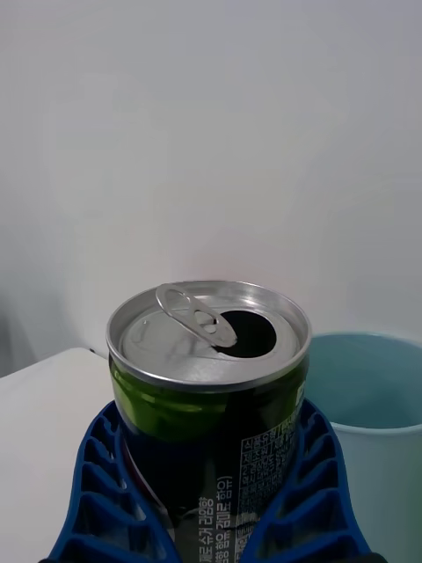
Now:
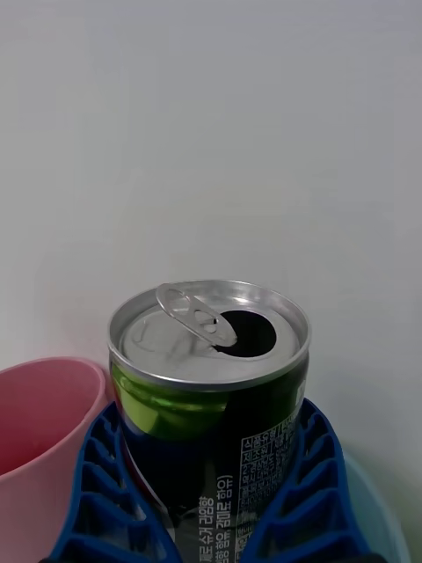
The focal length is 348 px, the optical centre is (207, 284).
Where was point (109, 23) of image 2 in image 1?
[286, 81]
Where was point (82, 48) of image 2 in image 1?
[265, 95]
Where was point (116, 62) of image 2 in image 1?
[287, 102]
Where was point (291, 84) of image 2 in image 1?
[401, 114]
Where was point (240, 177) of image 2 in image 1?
[364, 168]
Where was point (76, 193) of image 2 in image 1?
[243, 183]
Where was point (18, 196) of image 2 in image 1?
[196, 187]
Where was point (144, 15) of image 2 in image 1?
[311, 77]
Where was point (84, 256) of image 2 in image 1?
[241, 226]
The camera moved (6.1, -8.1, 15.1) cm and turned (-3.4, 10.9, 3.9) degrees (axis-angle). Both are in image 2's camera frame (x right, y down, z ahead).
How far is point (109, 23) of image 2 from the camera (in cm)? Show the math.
In image 1: (286, 81)
Lens distortion: too large to triangulate
Depth by eye ≈ 21.3 cm
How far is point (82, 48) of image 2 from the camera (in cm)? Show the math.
In image 1: (265, 95)
Lens distortion: small
Without the rotation = (265, 95) rotated by (3.4, -10.9, -3.9) degrees = (185, 68)
Disparity in x = 185 - 82 = 103 px
Pixels from centre = 185 - 207 = -22 px
Depth = (focal length · move right - pixels from centre · move ahead) / disparity = (348 · 6.1 - (-22) · 15.1) / 103 = (2122.8 - (-332.2)) / 103 = 2455 / 103 = 23.8 cm
